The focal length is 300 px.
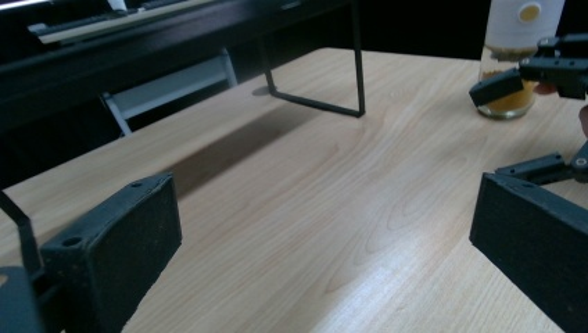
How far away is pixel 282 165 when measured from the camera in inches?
16.41

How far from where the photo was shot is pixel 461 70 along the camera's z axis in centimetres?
56.7

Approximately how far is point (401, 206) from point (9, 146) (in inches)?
68.25

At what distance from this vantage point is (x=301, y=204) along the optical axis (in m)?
0.35

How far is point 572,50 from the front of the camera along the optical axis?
29.9 cm

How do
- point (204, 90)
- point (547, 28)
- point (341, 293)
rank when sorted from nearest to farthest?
point (341, 293)
point (547, 28)
point (204, 90)

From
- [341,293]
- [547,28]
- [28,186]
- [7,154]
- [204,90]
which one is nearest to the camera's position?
[341,293]

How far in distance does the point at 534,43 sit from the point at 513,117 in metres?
0.09

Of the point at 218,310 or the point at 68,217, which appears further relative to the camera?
the point at 68,217

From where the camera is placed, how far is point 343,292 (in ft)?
0.82

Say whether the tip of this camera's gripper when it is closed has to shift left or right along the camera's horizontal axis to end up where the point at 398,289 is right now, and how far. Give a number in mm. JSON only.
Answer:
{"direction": "right", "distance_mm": 76}

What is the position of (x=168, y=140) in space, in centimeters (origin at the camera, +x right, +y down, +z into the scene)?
(-22.7, -4.7, 54.3)

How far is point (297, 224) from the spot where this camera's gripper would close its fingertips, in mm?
215

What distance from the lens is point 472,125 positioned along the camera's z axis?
41.1cm

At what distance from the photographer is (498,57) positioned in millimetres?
392

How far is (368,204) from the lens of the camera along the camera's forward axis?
1.074 feet

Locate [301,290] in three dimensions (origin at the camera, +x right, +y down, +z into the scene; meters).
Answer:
(0.006, 0.106, 0.258)

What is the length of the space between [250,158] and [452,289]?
0.30 meters

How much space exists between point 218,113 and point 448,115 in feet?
1.37

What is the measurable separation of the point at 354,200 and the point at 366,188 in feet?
0.08

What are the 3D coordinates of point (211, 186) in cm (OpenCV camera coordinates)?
(-11.1, 2.6, 40.5)

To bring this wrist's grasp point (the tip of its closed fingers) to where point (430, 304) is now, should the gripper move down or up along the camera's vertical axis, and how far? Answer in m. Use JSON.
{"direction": "down", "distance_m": 0.098}

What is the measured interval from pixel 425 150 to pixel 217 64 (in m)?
1.62

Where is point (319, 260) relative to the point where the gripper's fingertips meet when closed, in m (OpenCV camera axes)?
(0.014, 0.079, 0.167)

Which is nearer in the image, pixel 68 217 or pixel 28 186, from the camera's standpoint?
pixel 68 217

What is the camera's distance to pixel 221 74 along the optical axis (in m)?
1.79

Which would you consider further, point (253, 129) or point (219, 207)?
point (253, 129)
